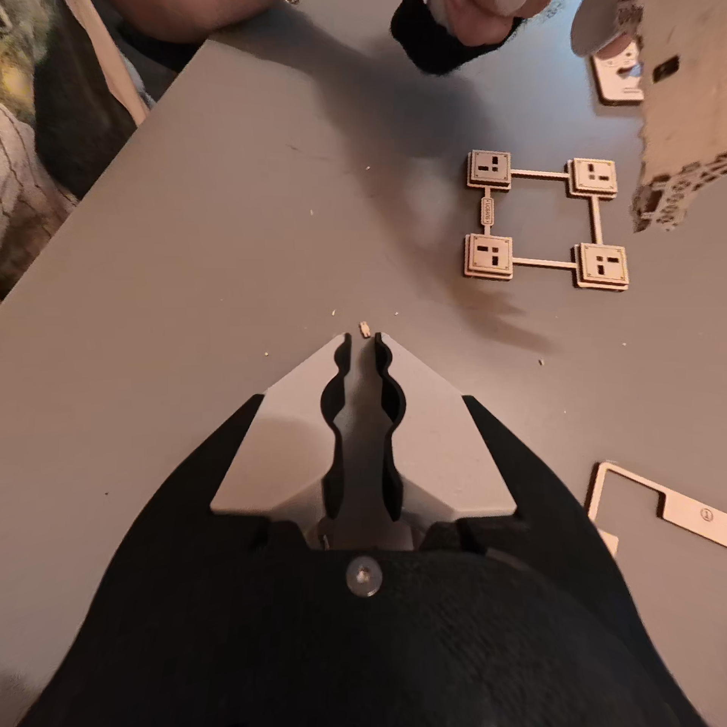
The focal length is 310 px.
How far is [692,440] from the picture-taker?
14.0cm

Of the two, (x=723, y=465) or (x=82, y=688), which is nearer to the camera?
(x=82, y=688)

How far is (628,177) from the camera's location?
18.1 centimetres

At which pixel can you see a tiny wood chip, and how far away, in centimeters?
(365, 329), 15.6 centimeters

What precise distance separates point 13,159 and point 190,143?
8.9 centimetres

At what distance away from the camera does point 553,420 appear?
5.68 inches

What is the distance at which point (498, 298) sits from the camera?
16.2cm

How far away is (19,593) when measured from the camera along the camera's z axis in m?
0.127

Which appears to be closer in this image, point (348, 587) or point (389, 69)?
point (348, 587)

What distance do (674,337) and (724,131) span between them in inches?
4.80

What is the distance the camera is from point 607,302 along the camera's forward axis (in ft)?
0.524

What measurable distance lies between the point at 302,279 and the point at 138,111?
19.8 centimetres

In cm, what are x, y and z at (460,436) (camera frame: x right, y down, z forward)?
(2.5, 1.9, 8.0)

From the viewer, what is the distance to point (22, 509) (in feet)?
0.448

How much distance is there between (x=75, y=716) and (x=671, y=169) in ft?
0.488

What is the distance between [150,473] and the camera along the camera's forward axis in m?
0.140

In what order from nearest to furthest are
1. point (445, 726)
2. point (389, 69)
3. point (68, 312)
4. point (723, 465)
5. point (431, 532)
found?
point (445, 726) → point (431, 532) → point (723, 465) → point (68, 312) → point (389, 69)

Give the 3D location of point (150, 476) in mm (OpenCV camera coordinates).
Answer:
(-98, 52, 140)
